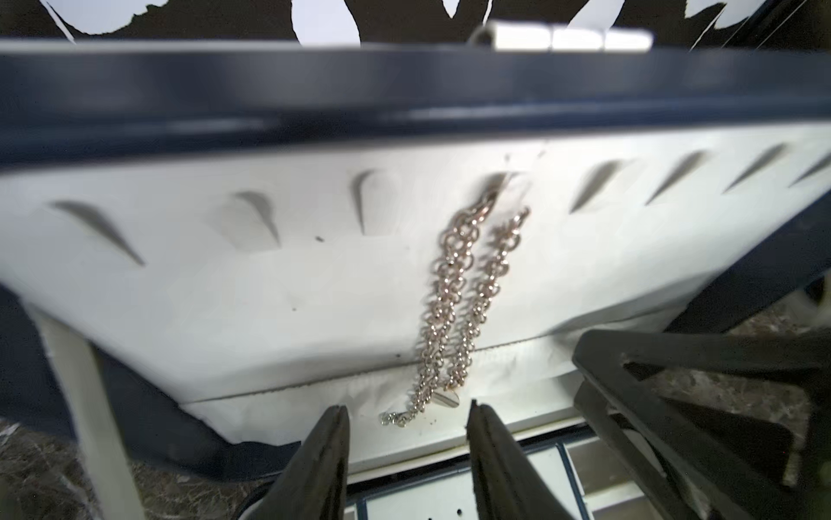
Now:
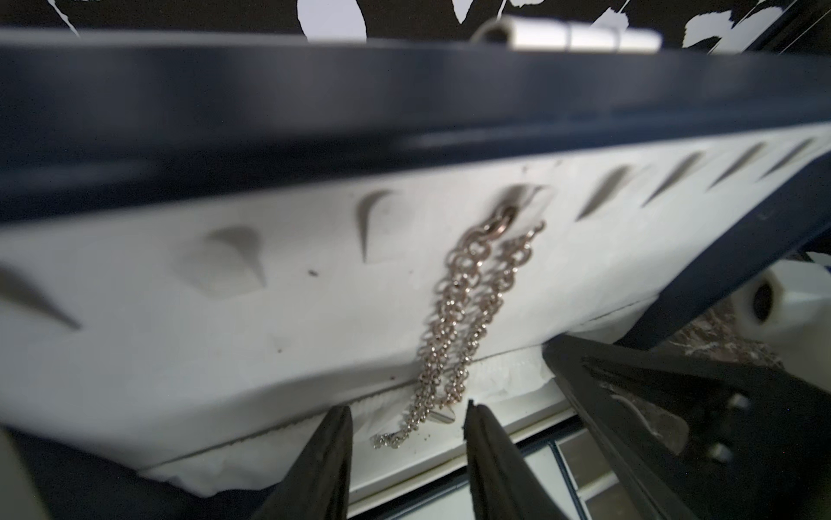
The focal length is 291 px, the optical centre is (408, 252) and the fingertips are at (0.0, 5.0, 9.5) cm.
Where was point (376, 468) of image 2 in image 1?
[384, 442]
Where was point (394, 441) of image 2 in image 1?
[401, 420]
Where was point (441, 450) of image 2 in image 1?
[446, 436]
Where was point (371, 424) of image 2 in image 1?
[378, 399]
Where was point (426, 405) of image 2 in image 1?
[430, 385]
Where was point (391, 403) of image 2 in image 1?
[396, 380]
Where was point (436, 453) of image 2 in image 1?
[441, 438]
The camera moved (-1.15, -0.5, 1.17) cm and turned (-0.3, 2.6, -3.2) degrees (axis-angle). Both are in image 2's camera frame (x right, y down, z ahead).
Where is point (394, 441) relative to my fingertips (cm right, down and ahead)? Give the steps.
Same point in image 1: (401, 420)
Lens distortion: small
Corrected for the turn = (401, 420) rotated by (0.3, -2.6, 3.2) degrees = (378, 417)
Disparity in y = 417 - 441 = -24 px
Pixels from centre = 417 - 252 = 165 px
Depth = (focal length × move down - pixels from centre × move ahead) / disparity = (291 × (-0.5) - 165 × 1.17) / (-24) = (-145.5 - 193.05) / (-24) = -338.55 / (-24) = 14.1 cm
Right of the camera ≈ -0.7 cm
Down from the camera ≈ 8.6 cm
Offset = (right, down, depth) - fingertips = (-0.7, 8.6, 14.1) - (0.0, 5.0, 9.5) = (-0.7, 3.6, 4.6) cm
Between the fingers? no
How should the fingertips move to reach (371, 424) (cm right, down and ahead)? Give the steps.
Same point in image 1: (378, 399)
Lens distortion: small
Corrected for the turn = (378, 399) rotated by (0.3, -2.6, 3.2) degrees = (357, 396)
Disparity in y = 396 - 424 = -28 px
Pixels from centre = 396 - 252 = 144 px
Depth = (focal length × move down - pixels from centre × move ahead) / disparity = (291 × (-0.5) - 144 × 1.17) / (-28) = (-145.5 - 168.48) / (-28) = -313.98 / (-28) = 11.2 cm
Right of the camera ≈ -1.4 cm
Down from the camera ≈ 6.2 cm
Offset = (right, down, depth) - fingertips = (-1.4, 6.2, 11.2) - (0.0, 5.0, 9.5) = (-1.4, 1.2, 1.7) cm
Between the fingers? maybe
